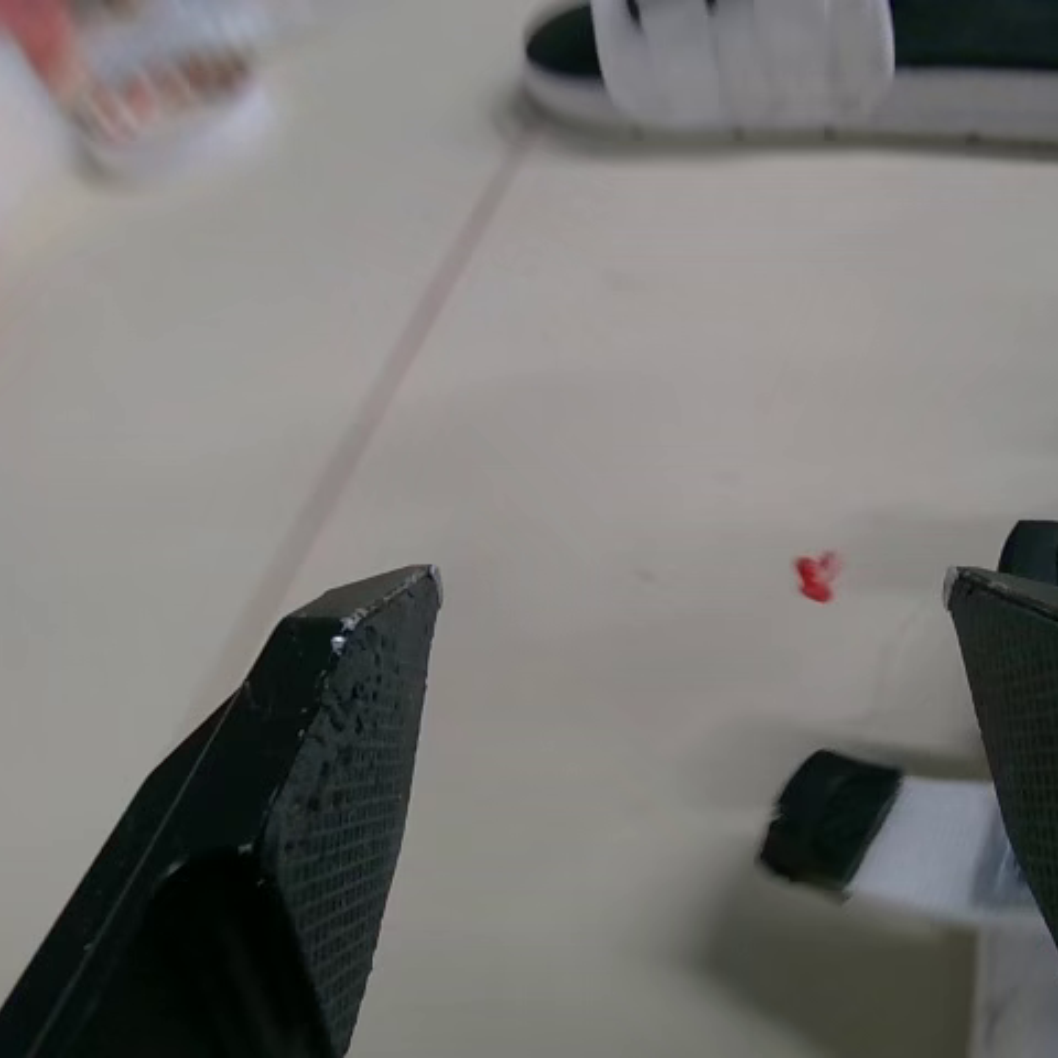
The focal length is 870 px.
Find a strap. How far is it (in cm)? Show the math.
Location: (688, 65)
Opposite edges: (600, 65), (893, 65)
Size in pixels = 893 - 600 = 293 px
Real size ~ 11.0 cm
Distance = focal length * real size / size in pixels = 870 * 11.0 / 293 = 32.7 cm
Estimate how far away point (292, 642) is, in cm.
7.3
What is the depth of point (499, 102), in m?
0.404
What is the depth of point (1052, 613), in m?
0.080
